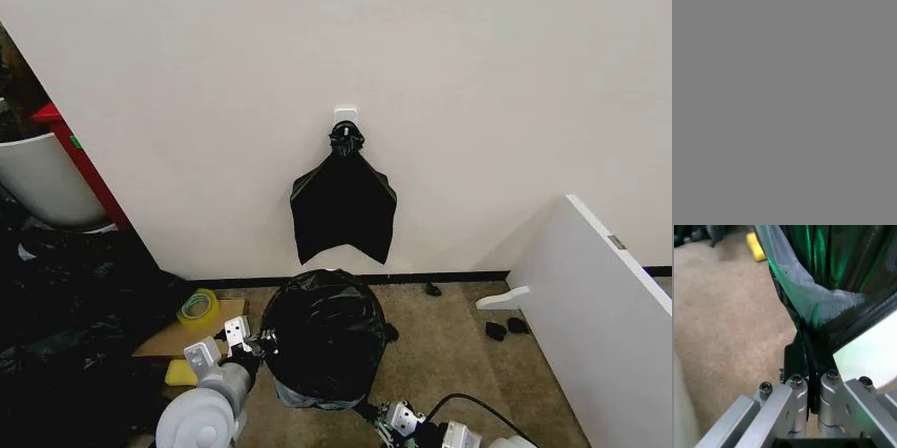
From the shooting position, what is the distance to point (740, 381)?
0.338 m

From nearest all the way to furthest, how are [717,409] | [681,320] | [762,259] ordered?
[717,409] → [681,320] → [762,259]

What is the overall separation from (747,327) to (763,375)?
0.120m

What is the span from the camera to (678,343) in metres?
0.380

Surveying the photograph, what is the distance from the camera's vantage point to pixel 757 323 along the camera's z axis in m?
0.421

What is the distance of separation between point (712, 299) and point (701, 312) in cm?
4.7

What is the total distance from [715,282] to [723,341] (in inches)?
7.54

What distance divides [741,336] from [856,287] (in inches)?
13.04

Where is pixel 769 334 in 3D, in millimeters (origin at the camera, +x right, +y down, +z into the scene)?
(-41, -3, 403)

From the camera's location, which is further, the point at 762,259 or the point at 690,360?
the point at 762,259

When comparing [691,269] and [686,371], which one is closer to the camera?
[686,371]

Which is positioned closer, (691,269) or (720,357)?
(720,357)

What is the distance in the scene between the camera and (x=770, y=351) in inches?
14.84

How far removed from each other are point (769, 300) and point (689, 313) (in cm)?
22.8

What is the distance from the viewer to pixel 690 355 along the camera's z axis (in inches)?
14.37

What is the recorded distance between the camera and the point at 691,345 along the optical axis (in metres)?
0.380

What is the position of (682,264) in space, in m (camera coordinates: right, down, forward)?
(-0.361, -0.189, 0.531)

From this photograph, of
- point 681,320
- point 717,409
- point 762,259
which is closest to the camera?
point 717,409

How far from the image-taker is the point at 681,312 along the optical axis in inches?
16.86

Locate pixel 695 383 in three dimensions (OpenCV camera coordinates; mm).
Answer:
(-197, 78, 331)

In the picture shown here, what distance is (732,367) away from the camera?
35.5 cm

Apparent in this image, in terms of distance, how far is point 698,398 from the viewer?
1.035 feet

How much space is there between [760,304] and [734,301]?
80mm
